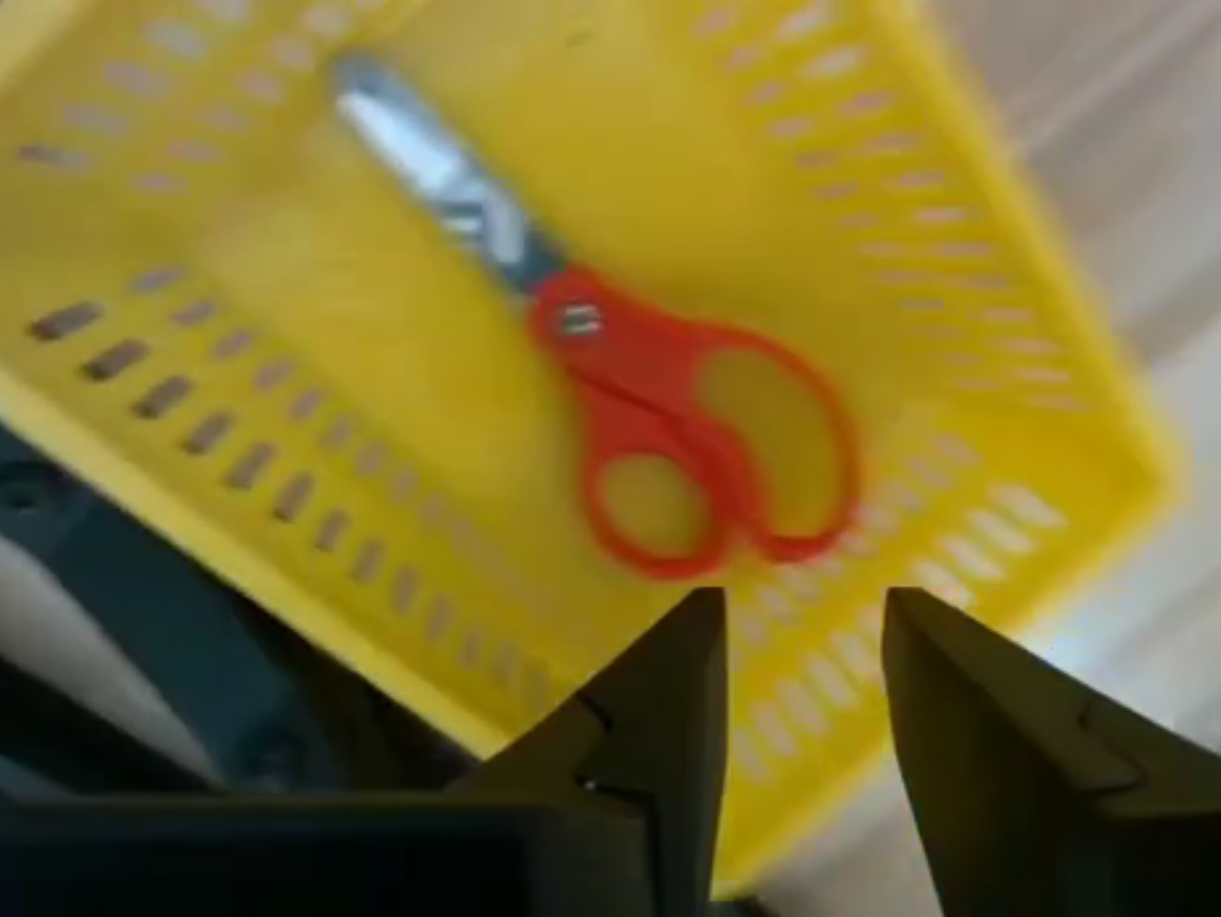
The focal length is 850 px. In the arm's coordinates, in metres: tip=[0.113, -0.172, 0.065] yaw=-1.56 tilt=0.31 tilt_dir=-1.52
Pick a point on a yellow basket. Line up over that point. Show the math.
Yellow basket: pixel (189, 297)
Spot straight below the gripper: (685, 466)
Offset right in the picture ~ -0.082 m
Offset up in the picture ~ 0.038 m
Picture right, in the arm's axes = (cos(yaw), sin(yaw)) = (cos(-1.56), sin(-1.56)) = (0.011, -1.000)
Picture up, in the arm's axes = (-sin(yaw), cos(yaw)) = (1.000, 0.011)
Move = offset right * picture right + offset up * picture up = -0.082 * (0.011, -1.000) + 0.038 * (1.000, 0.011) = (0.037, 0.082) m
New position = tip + move = (0.113, -0.172) + (0.037, 0.082) = (0.150, -0.090) m
Length of the move = sqrt(0.037**2 + 0.082**2) = 0.090 m
Lined up before the move (within 0.02 m)? 0.090 >= 0.02, so no
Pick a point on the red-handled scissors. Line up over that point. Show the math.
Red-handled scissors: pixel (632, 352)
Spot straight below the gripper: (685, 466)
Offset right in the picture ~ -0.010 m
Offset up in the picture ~ 0.024 m
Picture right, in the arm's axes = (cos(yaw), sin(yaw)) = (cos(-1.56), sin(-1.56)) = (0.011, -1.000)
Picture up, in the arm's axes = (-sin(yaw), cos(yaw)) = (1.000, 0.011)
Move = offset right * picture right + offset up * picture up = -0.010 * (0.011, -1.000) + 0.024 * (1.000, 0.011) = (0.024, 0.010) m
New position = tip + move = (0.113, -0.172) + (0.024, 0.010) = (0.137, -0.162) m
Length of the move = sqrt(0.024**2 + 0.010**2) = 0.026 m
Lined up before the move (within 0.02 m)? 0.026 >= 0.02, so no
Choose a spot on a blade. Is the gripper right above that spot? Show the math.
Blade: pixel (415, 145)
Spot straight below the gripper: (685, 466)
Offset right in the picture ~ -0.045 m
Offset up in the picture ~ 0.061 m
Picture right, in the arm's axes = (cos(yaw), sin(yaw)) = (cos(-1.56), sin(-1.56)) = (0.011, -1.000)
Picture up, in the arm's axes = (-sin(yaw), cos(yaw)) = (1.000, 0.011)
Move = offset right * picture right + offset up * picture up = -0.045 * (0.011, -1.000) + 0.061 * (1.000, 0.011) = (0.061, 0.046) m
New position = tip + move = (0.113, -0.172) + (0.061, 0.046) = (0.174, -0.126) m
Length of the move = sqrt(0.061**2 + 0.046**2) = 0.076 m
Lined up (within 0.02 m)? 0.076 >= 0.02, so no
